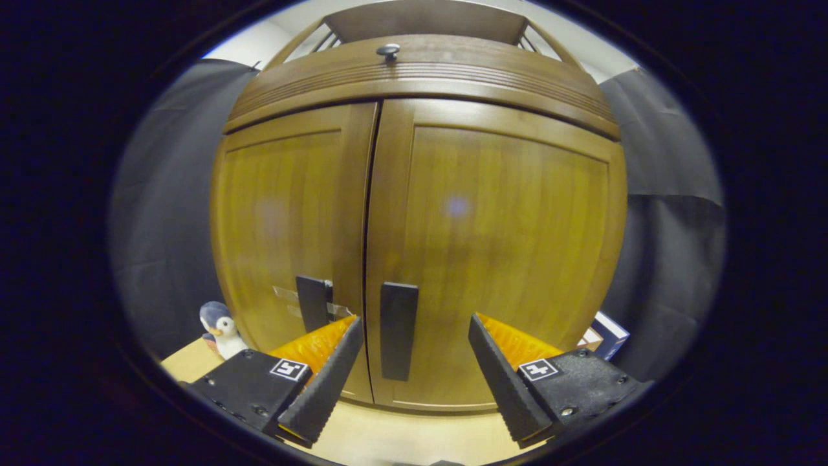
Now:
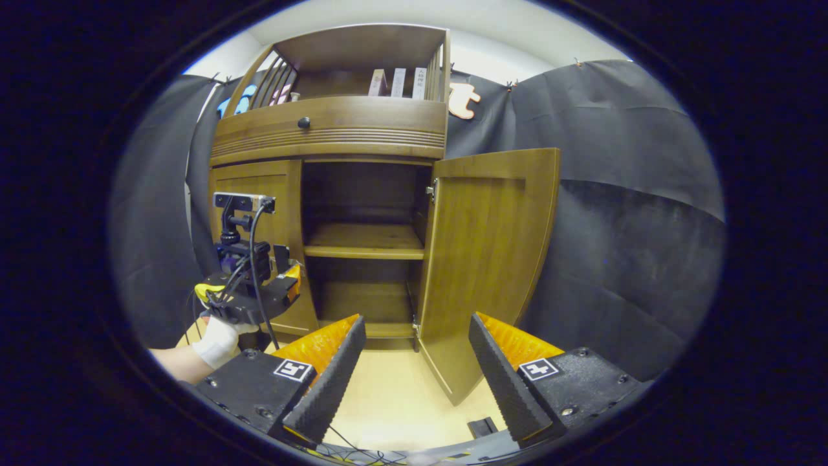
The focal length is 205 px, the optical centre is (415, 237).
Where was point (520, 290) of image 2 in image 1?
moved
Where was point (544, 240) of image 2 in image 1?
moved
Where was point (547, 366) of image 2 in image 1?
on the gripper
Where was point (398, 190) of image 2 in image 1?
hidden
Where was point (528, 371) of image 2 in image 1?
on the gripper
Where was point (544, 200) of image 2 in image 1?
moved
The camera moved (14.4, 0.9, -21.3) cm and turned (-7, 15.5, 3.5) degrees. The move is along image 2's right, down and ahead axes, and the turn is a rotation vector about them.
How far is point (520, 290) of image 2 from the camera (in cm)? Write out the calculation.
Match in image 1: it moved, so can't triangulate
Estimated depth ~ 17.9 cm
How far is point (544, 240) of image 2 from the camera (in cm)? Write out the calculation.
Match in image 1: it moved, so can't triangulate
Estimated depth ~ 15.1 cm
